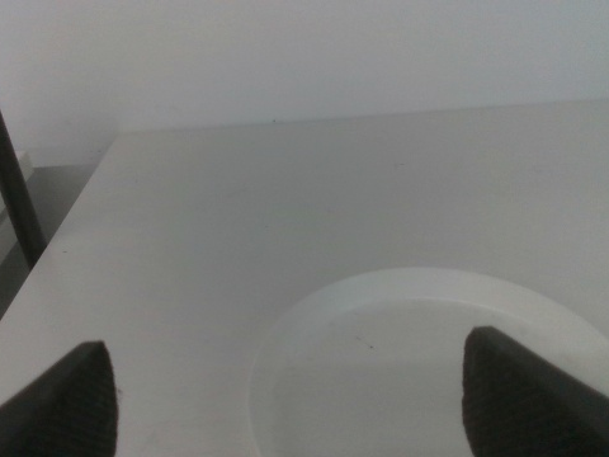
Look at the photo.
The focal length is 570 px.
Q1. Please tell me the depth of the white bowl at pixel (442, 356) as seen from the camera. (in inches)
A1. 12.5 in.

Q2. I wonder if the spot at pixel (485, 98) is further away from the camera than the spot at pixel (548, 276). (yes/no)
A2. Yes.

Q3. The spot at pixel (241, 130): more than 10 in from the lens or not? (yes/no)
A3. Yes.

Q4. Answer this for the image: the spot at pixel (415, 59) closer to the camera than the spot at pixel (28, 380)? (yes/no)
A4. No.

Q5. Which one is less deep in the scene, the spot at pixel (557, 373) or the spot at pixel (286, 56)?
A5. The spot at pixel (557, 373).

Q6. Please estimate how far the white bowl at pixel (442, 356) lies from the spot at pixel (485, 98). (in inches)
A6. 14.9 in.

